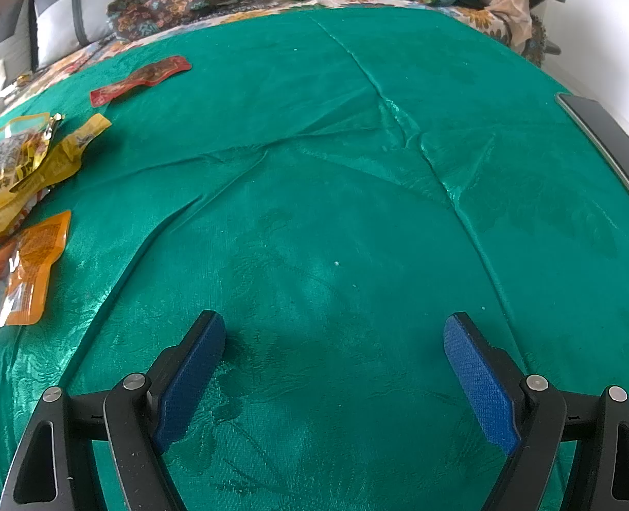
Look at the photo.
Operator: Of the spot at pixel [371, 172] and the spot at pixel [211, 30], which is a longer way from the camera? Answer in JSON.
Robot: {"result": "spot at pixel [211, 30]"}
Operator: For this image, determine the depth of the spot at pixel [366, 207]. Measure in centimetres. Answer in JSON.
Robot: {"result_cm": 15}
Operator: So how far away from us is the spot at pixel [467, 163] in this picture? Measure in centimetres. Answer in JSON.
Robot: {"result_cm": 17}
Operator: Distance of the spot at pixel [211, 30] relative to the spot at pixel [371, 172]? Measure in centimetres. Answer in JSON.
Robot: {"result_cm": 39}
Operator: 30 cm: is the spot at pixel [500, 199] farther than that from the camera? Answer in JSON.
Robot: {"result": false}
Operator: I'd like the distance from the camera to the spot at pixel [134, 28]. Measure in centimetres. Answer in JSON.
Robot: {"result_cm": 62}
